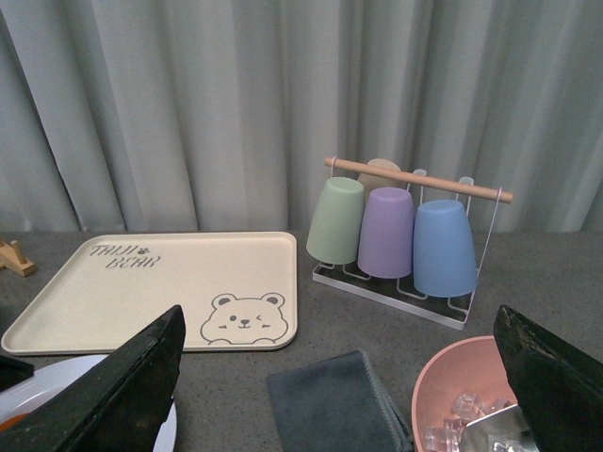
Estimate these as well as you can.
Which way is the plate at column 38, row 390, left or right of the gripper jaws? left
What's the approach distance from the fingertips to the plate at column 38, row 390 in m? Digits only. 0.181
Up or down in my own frame, to aim at the plate at column 38, row 390? down
